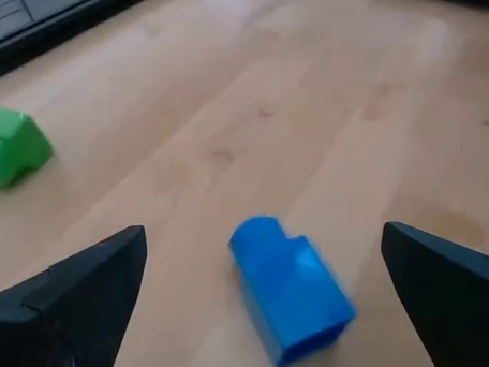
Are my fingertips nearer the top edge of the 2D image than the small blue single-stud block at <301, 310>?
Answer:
Yes.
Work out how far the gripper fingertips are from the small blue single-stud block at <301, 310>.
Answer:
It's 38 mm.
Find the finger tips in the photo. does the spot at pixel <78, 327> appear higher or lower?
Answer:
In the photo, the spot at pixel <78, 327> appears lower than the finger tips.
